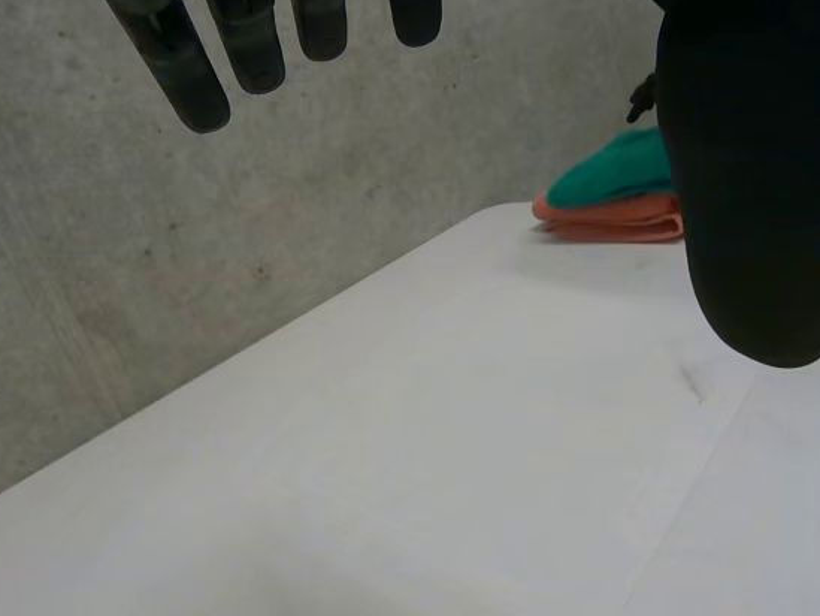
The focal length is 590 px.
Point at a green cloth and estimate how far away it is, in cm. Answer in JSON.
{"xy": [632, 166], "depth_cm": 63.6}
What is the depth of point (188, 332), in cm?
66.8
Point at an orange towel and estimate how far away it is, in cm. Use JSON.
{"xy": [648, 219], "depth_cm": 62.4}
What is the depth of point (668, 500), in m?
0.309
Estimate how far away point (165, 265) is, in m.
0.647
